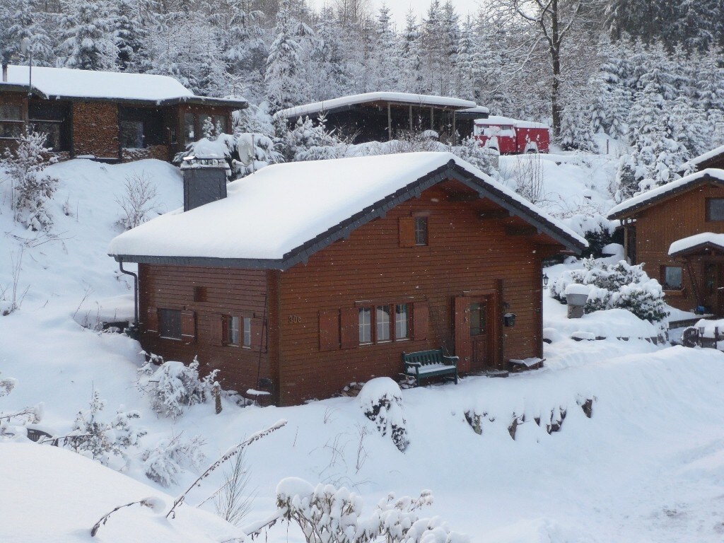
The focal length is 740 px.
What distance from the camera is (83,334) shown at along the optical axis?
17.2m

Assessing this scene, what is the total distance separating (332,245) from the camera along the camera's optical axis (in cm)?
1488

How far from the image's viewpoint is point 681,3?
54969 mm

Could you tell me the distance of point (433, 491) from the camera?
12492mm

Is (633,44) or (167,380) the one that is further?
(633,44)

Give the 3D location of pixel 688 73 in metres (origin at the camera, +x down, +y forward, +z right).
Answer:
(-14.04, 52.56, 23.19)

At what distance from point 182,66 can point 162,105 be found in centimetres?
1363

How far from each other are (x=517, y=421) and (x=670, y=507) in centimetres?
352

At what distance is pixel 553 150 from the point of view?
47469 mm

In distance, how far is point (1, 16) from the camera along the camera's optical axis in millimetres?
47906

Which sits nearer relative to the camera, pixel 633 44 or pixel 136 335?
pixel 136 335

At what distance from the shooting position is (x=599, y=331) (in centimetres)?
2191

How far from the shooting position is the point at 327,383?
14.8 metres

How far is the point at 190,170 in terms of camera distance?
1820 centimetres

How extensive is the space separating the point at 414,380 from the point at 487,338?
2893mm

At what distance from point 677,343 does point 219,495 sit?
1842 cm

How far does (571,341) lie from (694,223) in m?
10.8

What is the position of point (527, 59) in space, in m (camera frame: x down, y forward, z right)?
(-13.28, 46.22, 10.36)

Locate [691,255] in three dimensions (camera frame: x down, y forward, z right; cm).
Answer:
(-61, 2822, 1258)

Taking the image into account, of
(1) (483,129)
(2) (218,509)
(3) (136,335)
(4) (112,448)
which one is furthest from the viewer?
(1) (483,129)

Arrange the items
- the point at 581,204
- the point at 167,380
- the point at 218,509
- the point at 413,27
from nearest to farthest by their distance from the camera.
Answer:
1. the point at 218,509
2. the point at 167,380
3. the point at 581,204
4. the point at 413,27

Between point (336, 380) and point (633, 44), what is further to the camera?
point (633, 44)

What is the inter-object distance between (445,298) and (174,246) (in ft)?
19.9
